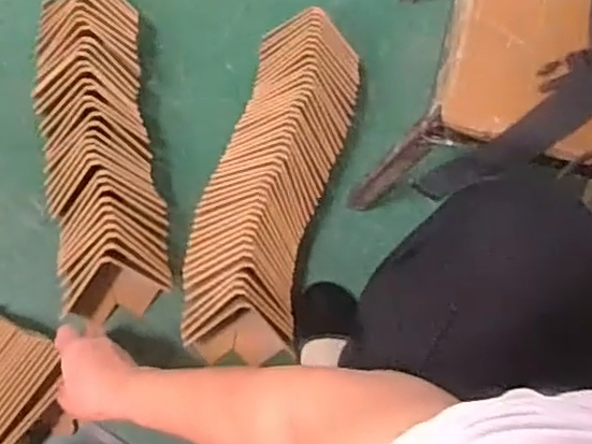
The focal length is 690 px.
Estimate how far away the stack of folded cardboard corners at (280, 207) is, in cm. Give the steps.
Edge pixels: (314, 6), (214, 363)
Physical size ≈ 42.1 cm
Size in the image = √((314 − 214)² + (363 − 6)²) = 371 px
Distance from the camera = focal length × physical size ÷ size in the image = 690 × 42.1 ÷ 371 = 78.3 cm
